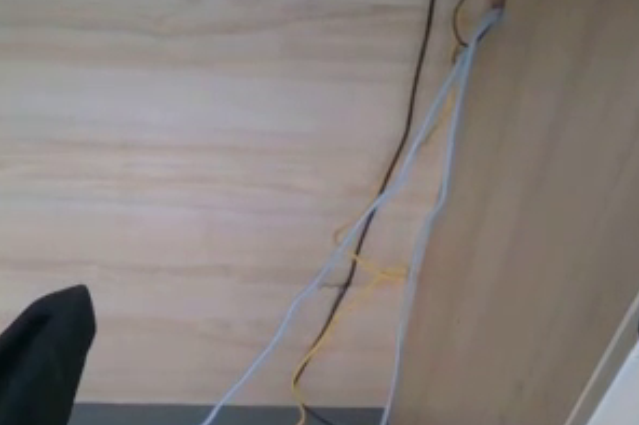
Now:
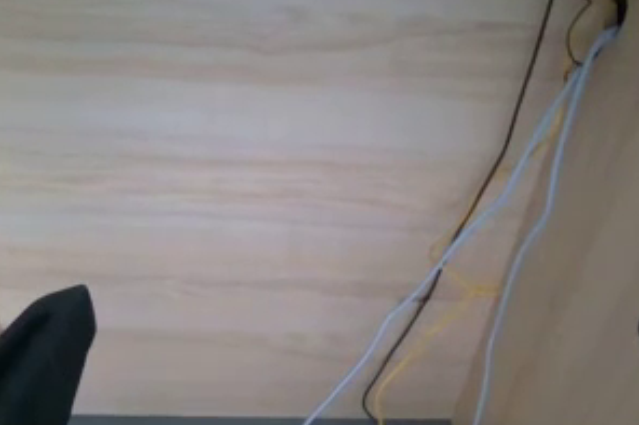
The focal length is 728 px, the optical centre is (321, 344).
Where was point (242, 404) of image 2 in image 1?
[175, 391]
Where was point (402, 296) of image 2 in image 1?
[313, 281]
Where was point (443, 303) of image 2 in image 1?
[359, 288]
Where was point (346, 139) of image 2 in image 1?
[248, 122]
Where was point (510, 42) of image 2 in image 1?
[401, 24]
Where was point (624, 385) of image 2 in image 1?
[502, 364]
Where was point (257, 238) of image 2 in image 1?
[171, 223]
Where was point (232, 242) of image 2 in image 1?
[146, 227]
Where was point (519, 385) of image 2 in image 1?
[431, 370]
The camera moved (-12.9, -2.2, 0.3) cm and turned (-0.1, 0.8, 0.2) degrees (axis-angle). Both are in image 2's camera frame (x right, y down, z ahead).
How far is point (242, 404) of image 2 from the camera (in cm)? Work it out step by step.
In image 1: (175, 391)
Lens distortion: small
Corrected for the turn = (175, 391) rotated by (0.1, -0.8, -0.2) degrees = (165, 390)
Shift in x = 165 - 242 = -77 px
Pixels from centre = 165 - 321 = -156 px
Depth = (focal length * move right - pixels from centre * move ahead) / shift = (728 * (-12.9) - (-156) * 0.3) / (-77) = (-9391.2 - (-46.8)) / (-77) = -9344.4 / (-77) = 121.4 cm
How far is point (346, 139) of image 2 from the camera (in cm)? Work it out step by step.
In image 1: (248, 122)
Lens distortion: small
Corrected for the turn = (248, 122) rotated by (0.1, -0.8, -0.2) degrees = (237, 121)
Shift in x = 237 - 346 = -109 px
Pixels from centre = 237 - 321 = -84 px
Depth = (focal length * move right - pixels from centre * move ahead) / shift = (728 * (-12.9) - (-84) * 0.3) / (-109) = (-9391.2 - (-25.2)) / (-109) = -9366 / (-109) = 85.9 cm
